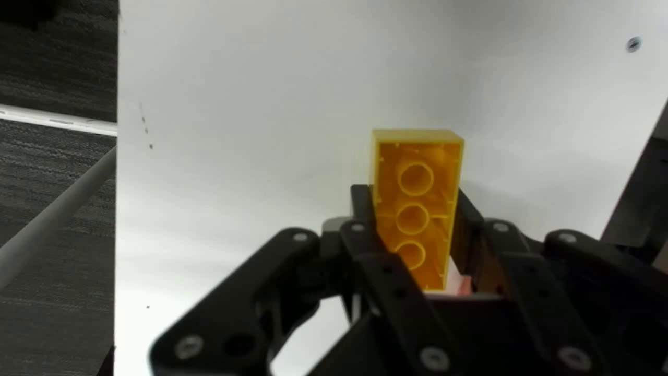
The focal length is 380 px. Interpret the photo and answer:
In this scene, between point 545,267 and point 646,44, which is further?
point 646,44

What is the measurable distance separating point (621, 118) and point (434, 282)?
164 millimetres

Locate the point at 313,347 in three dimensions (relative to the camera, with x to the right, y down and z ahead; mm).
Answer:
(-15, 102, 250)

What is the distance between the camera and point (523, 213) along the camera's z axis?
0.24 m

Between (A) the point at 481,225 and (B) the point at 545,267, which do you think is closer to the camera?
(B) the point at 545,267

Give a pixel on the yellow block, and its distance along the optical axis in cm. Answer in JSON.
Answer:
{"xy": [418, 209], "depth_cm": 15.4}

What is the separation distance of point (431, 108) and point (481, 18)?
0.162ft

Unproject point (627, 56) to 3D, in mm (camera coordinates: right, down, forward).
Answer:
(160, -73, 211)

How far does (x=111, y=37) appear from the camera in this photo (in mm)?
854

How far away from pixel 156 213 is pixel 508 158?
197 mm

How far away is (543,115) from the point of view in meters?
0.22

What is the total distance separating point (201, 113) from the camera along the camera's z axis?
0.18 meters

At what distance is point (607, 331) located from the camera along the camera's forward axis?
0.11 metres

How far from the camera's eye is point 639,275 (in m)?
0.10

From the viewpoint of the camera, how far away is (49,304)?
107.5 centimetres

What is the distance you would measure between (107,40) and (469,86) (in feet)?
3.01

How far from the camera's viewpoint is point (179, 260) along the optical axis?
21.1 cm

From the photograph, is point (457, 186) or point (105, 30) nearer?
point (457, 186)
